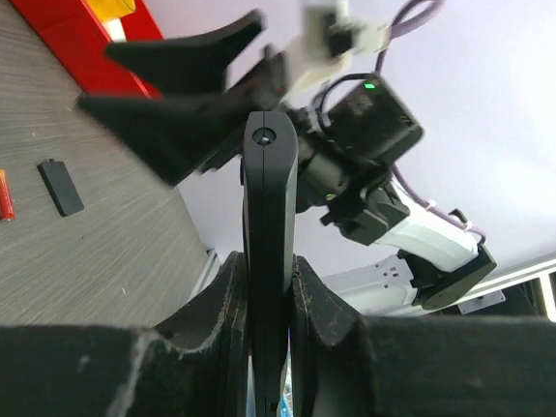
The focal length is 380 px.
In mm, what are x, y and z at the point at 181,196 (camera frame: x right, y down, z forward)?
(-197, -23, 775)

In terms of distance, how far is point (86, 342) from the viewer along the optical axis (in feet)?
0.107

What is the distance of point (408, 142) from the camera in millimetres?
312

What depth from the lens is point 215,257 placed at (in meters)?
0.843

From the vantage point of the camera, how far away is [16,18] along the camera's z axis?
1.391ft

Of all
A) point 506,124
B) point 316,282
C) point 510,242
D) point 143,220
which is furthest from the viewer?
point 510,242

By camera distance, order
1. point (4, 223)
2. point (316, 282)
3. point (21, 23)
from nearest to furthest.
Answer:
point (316, 282) < point (4, 223) < point (21, 23)

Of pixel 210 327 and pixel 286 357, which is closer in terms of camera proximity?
pixel 210 327

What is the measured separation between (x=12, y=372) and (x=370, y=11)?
0.841m

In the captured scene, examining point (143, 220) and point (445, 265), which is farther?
point (143, 220)

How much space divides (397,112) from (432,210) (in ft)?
0.654

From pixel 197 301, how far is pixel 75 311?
1.037 ft

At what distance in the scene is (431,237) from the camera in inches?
17.27

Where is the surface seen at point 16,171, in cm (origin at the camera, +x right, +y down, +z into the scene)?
(-23.6, -3.3, 34.0)

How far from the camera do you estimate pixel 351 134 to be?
0.961 feet

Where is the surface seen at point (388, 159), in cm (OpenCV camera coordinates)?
(9.3, -4.2, 32.1)

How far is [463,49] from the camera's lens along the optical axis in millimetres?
758

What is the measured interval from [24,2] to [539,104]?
35.48 inches

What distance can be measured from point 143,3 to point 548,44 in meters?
0.786

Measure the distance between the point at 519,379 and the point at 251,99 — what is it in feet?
0.692

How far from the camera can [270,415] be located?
130 mm

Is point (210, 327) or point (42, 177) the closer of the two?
point (210, 327)

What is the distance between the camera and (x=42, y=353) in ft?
0.105
